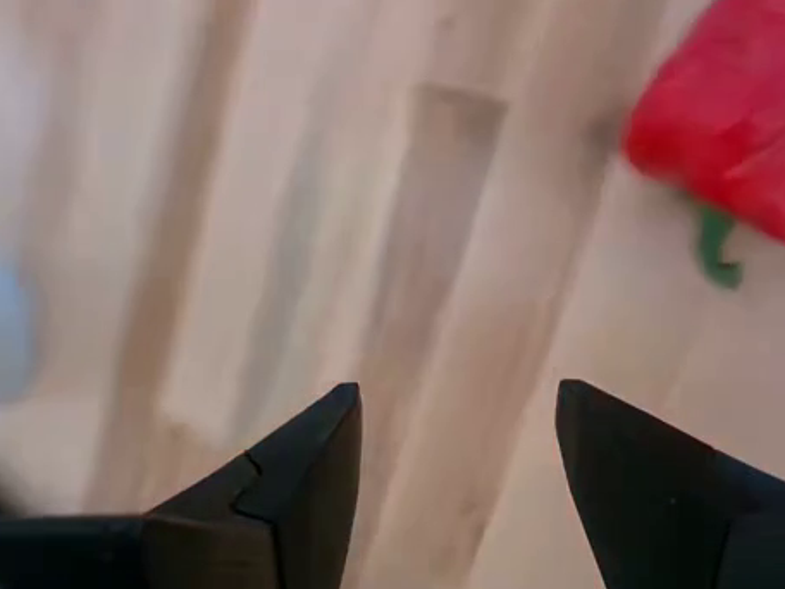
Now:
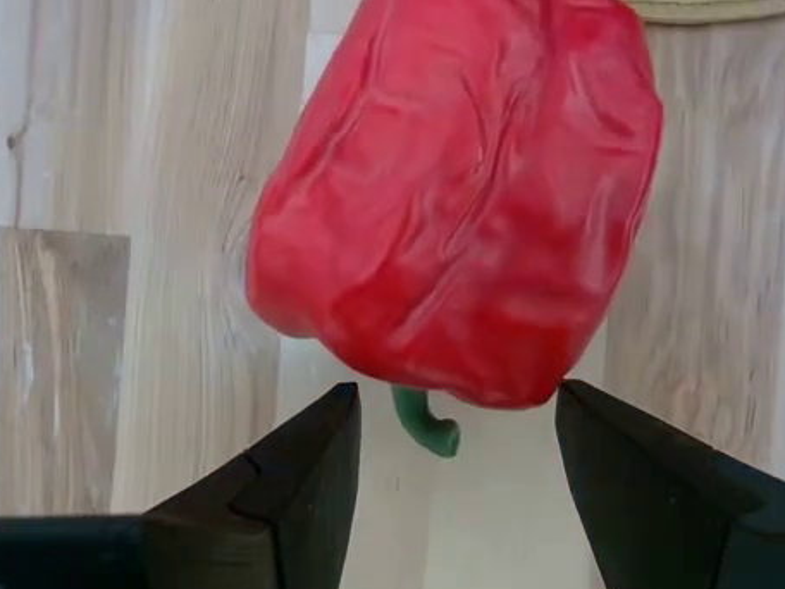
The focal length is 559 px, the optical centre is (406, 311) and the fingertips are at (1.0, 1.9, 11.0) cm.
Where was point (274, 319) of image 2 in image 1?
[639, 156]
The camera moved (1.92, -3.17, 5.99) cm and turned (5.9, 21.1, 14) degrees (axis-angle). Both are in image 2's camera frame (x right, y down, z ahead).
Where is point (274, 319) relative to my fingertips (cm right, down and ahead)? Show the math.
In image 1: (639, 156)
Lens distortion: small
Corrected for the turn = (639, 156) rotated by (-5.9, -21.1, -14) degrees = (387, 202)
Shift in y = 202 − 319 = -117 px
Pixels from centre = 202 − 311 = -109 px
Depth = (focal length × move down − pixels from centre × move ahead) ÷ shift = (559 × (-3.17) − (-109) × 5.99) ÷ (-117) = (-1772.03 − (-652.91)) ÷ (-117) = -1119.12 ÷ (-117) = 9.6 cm
Right of the camera = (x − centre x) × depth ÷ focal length = (274 − 406) × 9.6 ÷ 559 = -2.3 cm
Down from the camera = (y − centre y) × depth ÷ focal length = (319 − 311) × 9.6 ÷ 559 = 0.1 cm
From the fingertips = (right, down, depth) − fingertips = (-2.3, 0.1, 9.6) − (1.0, 1.9, 11.0) = (-3.3, -1.8, -1.4) cm
Is that point where the fingertips would close? no
